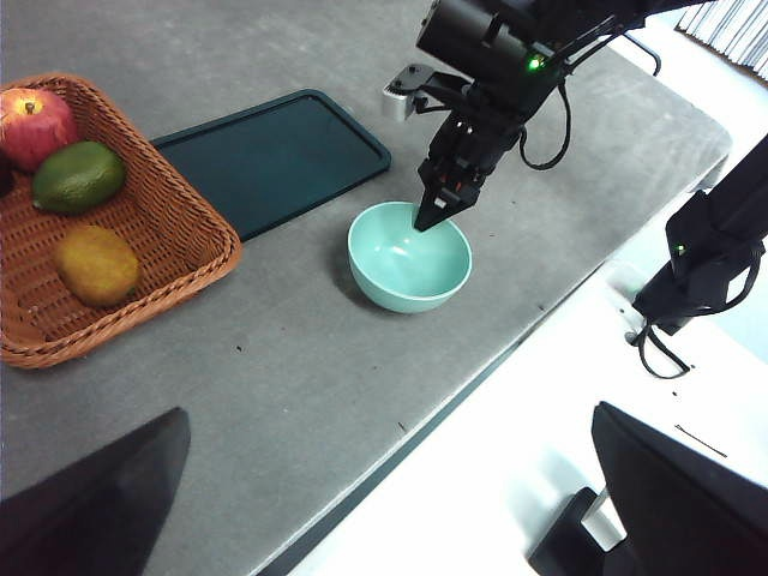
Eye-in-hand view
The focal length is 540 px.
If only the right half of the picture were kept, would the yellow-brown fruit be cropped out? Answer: yes
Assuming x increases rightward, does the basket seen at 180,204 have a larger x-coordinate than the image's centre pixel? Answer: no
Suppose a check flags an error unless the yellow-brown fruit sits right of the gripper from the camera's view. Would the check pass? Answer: no
